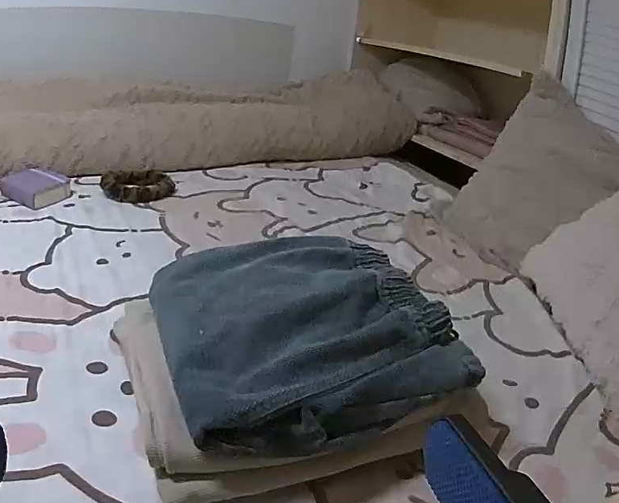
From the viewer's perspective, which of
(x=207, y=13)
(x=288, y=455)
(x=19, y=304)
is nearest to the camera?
(x=288, y=455)

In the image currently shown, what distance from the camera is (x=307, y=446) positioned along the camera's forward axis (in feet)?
1.193

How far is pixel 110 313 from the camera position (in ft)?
1.955

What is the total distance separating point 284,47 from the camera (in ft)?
4.924

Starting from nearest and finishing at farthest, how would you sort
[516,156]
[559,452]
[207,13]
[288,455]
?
[288,455] < [559,452] < [516,156] < [207,13]

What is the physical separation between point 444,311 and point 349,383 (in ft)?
0.468

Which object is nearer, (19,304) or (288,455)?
(288,455)

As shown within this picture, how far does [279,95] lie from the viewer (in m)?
1.406

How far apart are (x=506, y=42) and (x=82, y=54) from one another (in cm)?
128.7

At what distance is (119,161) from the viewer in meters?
1.067

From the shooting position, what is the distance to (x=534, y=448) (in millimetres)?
465

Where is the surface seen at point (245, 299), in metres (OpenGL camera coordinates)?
(-0.061, -0.046, -0.467)

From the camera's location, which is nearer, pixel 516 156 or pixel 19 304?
pixel 19 304

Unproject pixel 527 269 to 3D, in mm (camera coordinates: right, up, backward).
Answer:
(372, -27, -786)

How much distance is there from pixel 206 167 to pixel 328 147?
349 millimetres

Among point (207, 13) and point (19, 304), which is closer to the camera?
point (19, 304)

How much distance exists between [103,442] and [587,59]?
1116 millimetres

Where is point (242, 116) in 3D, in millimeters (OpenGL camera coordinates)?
(-164, 348, -1241)

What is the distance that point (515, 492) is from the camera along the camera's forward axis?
8.2cm

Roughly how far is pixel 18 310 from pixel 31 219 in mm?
313

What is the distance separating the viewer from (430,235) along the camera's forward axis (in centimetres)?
99.6

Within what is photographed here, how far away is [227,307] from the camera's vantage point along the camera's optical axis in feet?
1.496

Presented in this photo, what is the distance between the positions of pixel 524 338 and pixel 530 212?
333 millimetres
